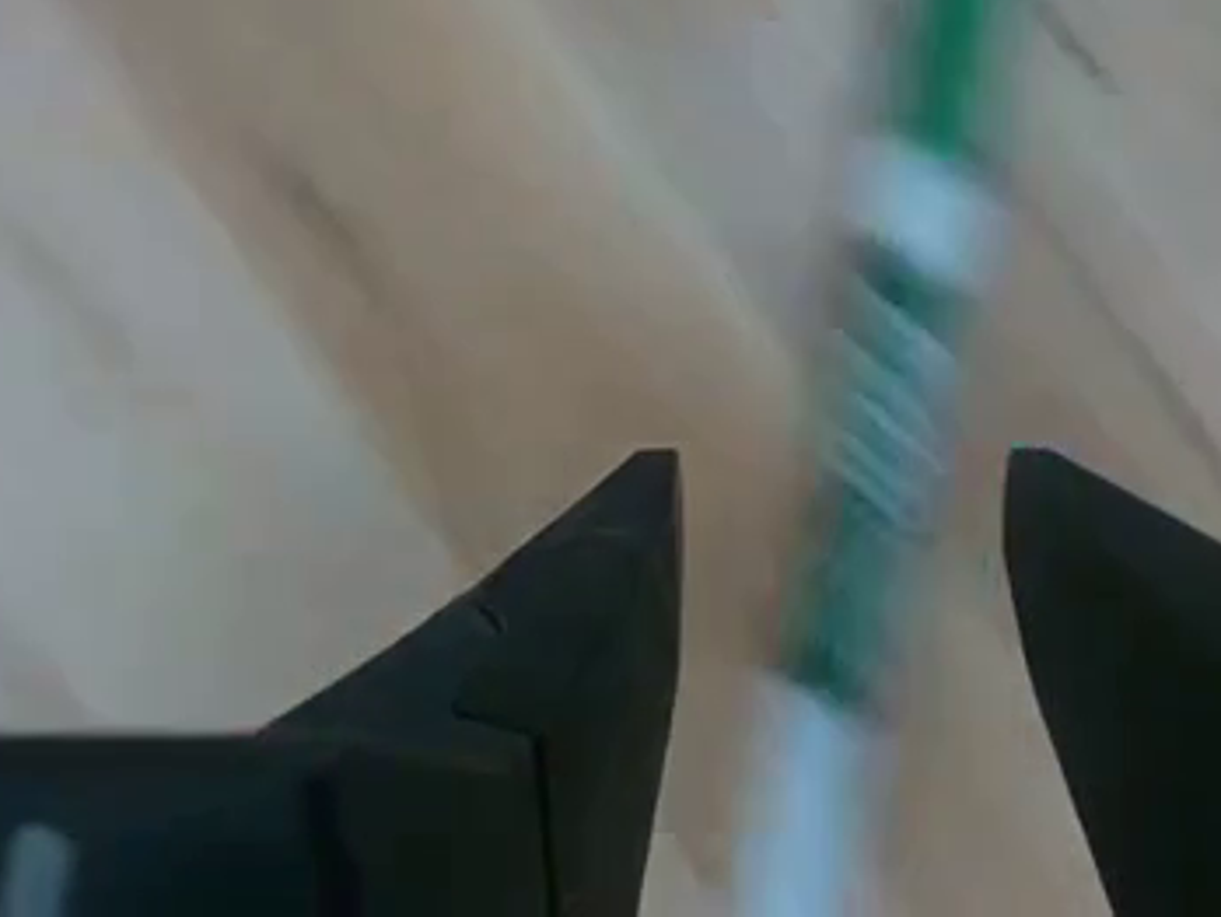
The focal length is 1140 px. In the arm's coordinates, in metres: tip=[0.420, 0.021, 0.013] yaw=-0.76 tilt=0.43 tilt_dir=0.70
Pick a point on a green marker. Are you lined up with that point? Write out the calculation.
Green marker: pixel (921, 215)
Spot straight below the gripper: (817, 469)
Gap right in the image ≈ 0.013 m
Gap up in the image ≈ 0.030 m
Image right, in the arm's axes = (cos(yaw), sin(yaw)) = (cos(-0.76), sin(-0.76)) = (0.725, -0.689)
Image up, in the arm's axes = (-sin(yaw), cos(yaw)) = (0.689, 0.725)
Move = gap right × image right + gap up × image up = 0.013 × (0.725, -0.689) + 0.030 × (0.689, 0.725) = (0.030, 0.013) m
Target = tip + move = (0.420, 0.021) + (0.030, 0.013) = (0.450, 0.034) m
Length of the move = √(0.030² + 0.013²) = 0.033 m
Lined up (within 0.02 m)? 0.033 ≥ 0.02, so no
